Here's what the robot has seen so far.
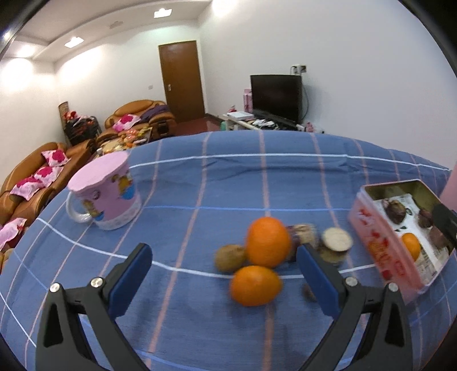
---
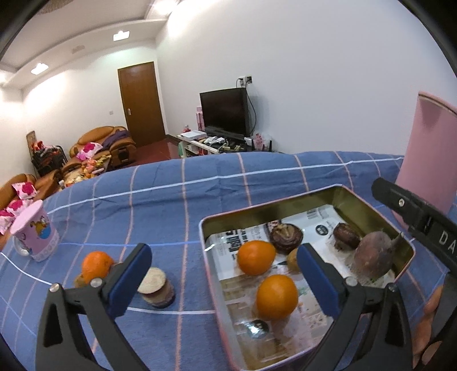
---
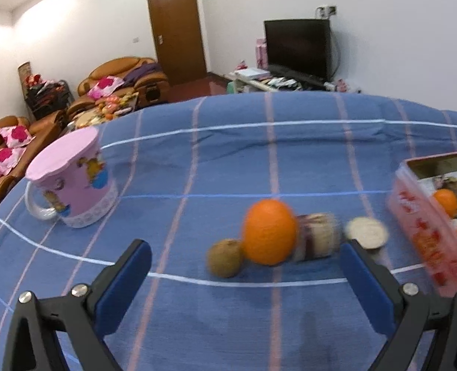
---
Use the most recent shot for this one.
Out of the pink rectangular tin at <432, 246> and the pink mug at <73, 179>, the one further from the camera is the pink mug.
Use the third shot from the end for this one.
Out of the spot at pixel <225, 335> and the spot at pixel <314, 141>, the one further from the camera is the spot at pixel <314, 141>.
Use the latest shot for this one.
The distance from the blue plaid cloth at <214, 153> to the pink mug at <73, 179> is 16.0 centimetres.
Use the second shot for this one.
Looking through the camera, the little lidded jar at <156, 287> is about 13.2 centimetres away.
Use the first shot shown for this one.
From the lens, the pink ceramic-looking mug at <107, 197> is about 18.4 centimetres away.
